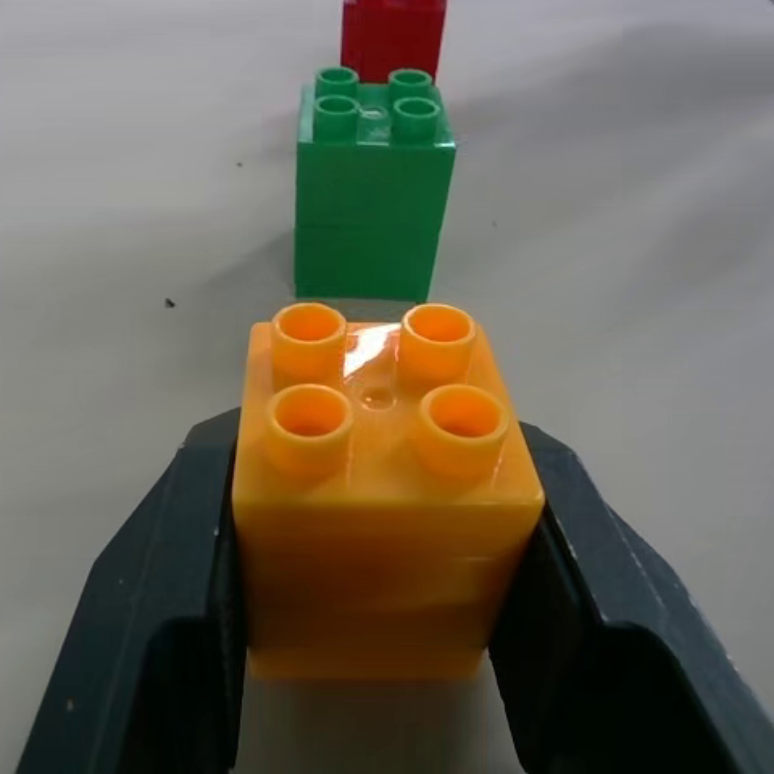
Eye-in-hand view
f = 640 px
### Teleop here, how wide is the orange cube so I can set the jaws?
~1.3 in

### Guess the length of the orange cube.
~1.9 in

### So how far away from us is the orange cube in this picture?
~2.6 in

